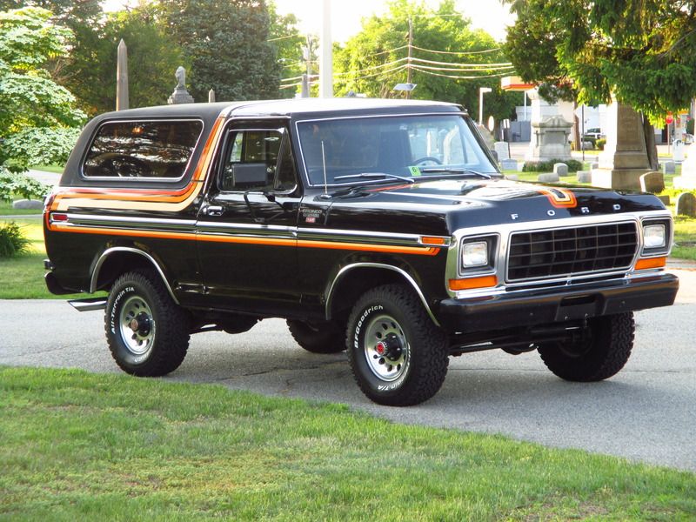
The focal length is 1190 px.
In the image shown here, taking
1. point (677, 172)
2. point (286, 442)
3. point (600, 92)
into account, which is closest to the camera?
point (286, 442)

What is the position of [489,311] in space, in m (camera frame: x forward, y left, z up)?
(7.40, -0.88, -0.32)

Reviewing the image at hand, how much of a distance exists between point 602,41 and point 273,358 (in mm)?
16912

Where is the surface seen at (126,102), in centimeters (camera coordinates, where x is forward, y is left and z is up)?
(2378, 444, 318)

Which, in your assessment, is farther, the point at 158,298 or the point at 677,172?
the point at 677,172

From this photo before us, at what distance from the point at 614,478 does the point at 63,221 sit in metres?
5.82

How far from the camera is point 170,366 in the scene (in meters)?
9.51

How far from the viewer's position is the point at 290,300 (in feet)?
28.1

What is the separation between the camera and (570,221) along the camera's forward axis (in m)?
7.77

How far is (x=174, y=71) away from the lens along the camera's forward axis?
5778cm

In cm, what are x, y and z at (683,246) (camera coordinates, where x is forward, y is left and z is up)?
(1986, -561, 24)

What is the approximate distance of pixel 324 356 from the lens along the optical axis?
412 inches

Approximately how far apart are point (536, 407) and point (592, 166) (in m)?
34.9

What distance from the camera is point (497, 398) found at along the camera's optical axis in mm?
8438

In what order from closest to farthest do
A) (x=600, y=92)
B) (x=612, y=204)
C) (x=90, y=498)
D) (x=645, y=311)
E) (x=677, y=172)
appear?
(x=90, y=498)
(x=612, y=204)
(x=645, y=311)
(x=600, y=92)
(x=677, y=172)

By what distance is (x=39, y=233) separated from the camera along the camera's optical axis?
24547 mm

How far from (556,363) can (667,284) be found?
1164mm

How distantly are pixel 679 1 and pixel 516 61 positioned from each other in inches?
306

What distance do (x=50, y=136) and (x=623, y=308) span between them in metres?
12.9

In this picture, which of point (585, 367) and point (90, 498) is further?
point (585, 367)

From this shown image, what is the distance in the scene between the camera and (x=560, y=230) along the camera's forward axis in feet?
25.4

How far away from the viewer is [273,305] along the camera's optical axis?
872cm

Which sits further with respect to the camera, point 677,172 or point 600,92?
point 677,172
